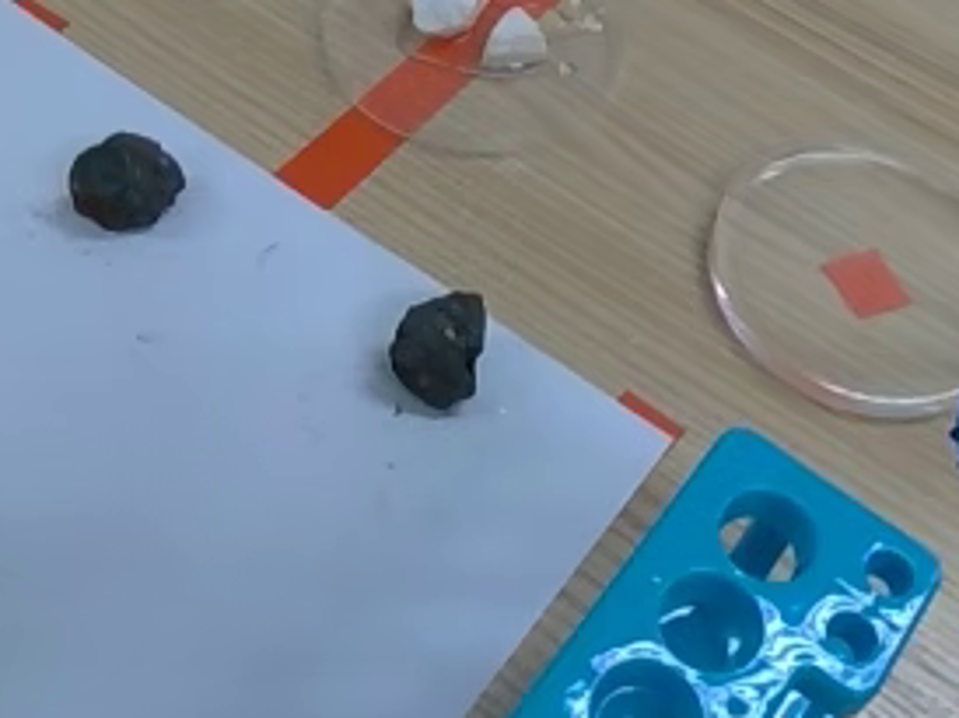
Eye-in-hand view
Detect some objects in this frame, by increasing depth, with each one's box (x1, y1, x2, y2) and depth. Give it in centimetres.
- black rock: [388, 291, 486, 410], 34.1 cm
- black rock: [70, 133, 186, 231], 35.6 cm
- white rock: [483, 7, 550, 70], 41.5 cm

